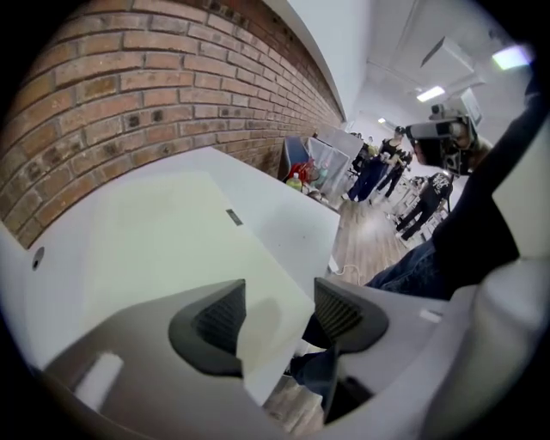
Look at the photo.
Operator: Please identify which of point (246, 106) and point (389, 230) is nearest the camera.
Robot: The nearer one is point (246, 106).
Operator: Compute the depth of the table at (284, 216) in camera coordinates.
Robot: About 308 mm from the camera.
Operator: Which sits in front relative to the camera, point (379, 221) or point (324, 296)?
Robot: Going with point (324, 296).
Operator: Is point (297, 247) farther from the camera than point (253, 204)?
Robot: No.
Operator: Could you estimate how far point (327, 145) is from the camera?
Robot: Depth: 1482 mm.
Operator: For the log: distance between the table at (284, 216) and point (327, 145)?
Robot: 1631 mm or so.
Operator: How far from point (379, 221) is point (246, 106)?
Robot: The distance is about 2640 mm.
